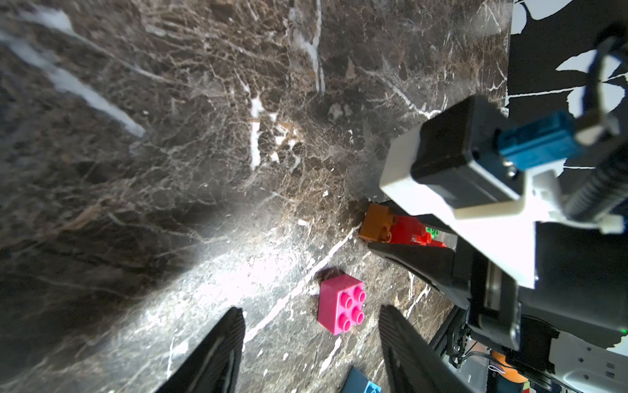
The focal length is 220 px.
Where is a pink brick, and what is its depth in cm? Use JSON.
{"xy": [343, 295], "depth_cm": 16.7}
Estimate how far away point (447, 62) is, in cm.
30.0
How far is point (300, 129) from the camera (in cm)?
15.0
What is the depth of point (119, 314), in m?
0.096
